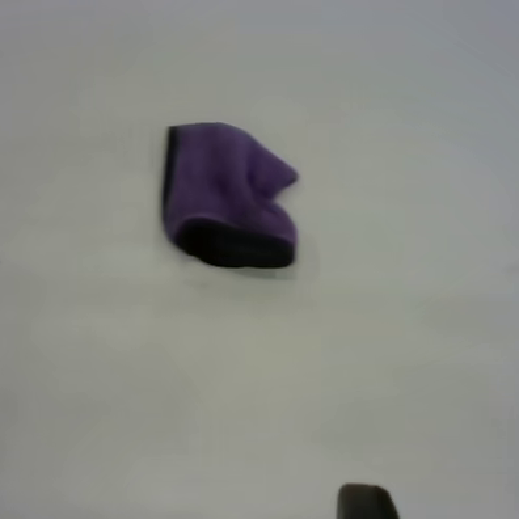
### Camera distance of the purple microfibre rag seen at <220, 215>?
56 cm

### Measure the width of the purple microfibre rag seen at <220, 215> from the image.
8 cm

